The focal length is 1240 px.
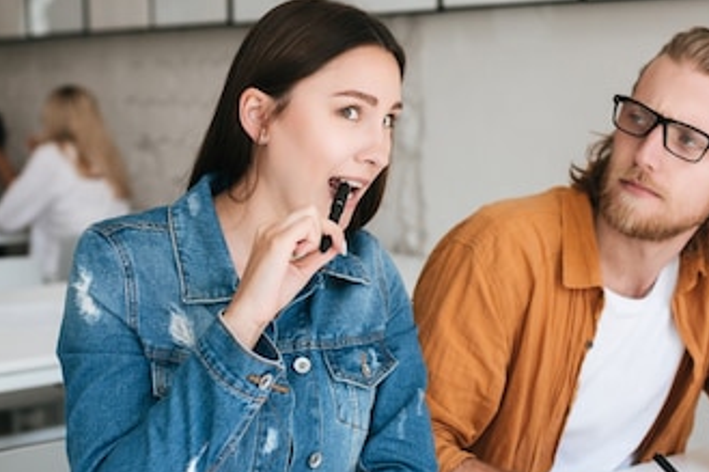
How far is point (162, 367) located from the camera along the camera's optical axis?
1293mm

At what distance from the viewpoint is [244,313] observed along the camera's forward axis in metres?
1.19

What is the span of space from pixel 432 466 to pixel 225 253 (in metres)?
0.34

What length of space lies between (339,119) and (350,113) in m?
0.01

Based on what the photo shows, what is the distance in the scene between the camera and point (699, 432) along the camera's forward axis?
9.67 ft

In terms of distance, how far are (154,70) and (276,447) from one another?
12.0 feet

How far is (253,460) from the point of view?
52.0 inches

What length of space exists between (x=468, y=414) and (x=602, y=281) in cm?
28

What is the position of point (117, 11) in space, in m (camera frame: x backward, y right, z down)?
(-4.85, -0.92, -0.87)

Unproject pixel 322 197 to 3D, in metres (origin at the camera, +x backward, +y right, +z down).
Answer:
(-1.32, -0.03, -0.04)

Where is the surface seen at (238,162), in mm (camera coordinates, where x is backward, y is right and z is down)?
(-1438, -134, -85)

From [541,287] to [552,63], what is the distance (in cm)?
156

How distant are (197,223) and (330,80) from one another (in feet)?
0.70

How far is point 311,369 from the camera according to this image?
53.3 inches

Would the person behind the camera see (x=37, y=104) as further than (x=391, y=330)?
Yes

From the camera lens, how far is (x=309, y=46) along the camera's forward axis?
1.33 meters

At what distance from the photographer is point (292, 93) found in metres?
1.33

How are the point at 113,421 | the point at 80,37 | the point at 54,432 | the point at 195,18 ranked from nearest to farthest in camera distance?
the point at 113,421 → the point at 54,432 → the point at 195,18 → the point at 80,37

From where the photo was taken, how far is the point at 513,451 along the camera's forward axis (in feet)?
5.81

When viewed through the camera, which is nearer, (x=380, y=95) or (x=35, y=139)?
(x=380, y=95)

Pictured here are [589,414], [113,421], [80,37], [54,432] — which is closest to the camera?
[113,421]

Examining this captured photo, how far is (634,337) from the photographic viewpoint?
181 centimetres

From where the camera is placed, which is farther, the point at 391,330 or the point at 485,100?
the point at 485,100
